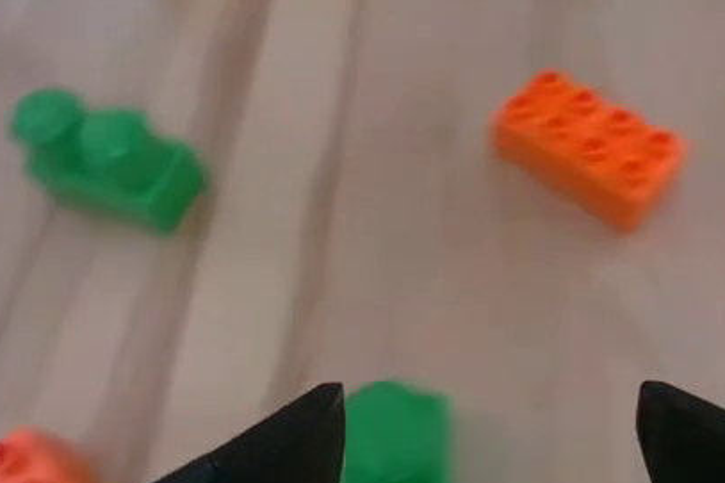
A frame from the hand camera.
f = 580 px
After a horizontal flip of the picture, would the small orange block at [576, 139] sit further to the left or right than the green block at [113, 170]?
left

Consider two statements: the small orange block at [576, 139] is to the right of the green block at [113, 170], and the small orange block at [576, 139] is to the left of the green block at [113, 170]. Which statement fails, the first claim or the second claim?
the second claim

